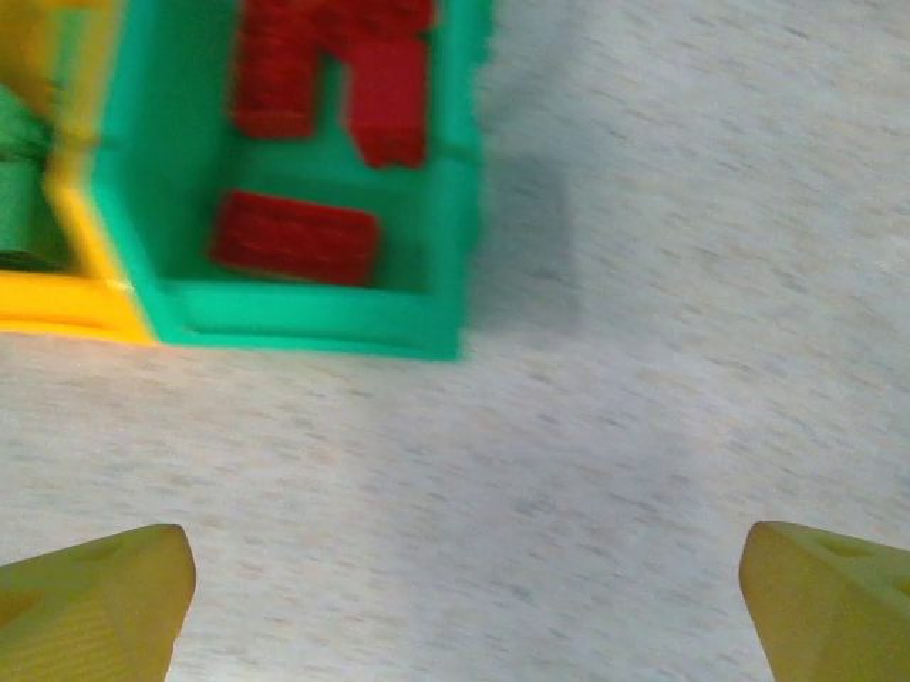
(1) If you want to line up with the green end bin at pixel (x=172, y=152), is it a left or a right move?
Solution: left
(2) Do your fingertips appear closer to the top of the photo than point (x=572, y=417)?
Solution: no
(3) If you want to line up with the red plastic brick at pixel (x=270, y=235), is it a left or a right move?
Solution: left
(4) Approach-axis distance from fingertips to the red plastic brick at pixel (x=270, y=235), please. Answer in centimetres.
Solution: approximately 15.2 cm
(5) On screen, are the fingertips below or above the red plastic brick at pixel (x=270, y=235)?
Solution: below
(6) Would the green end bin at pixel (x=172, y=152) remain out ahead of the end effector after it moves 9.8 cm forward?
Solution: yes
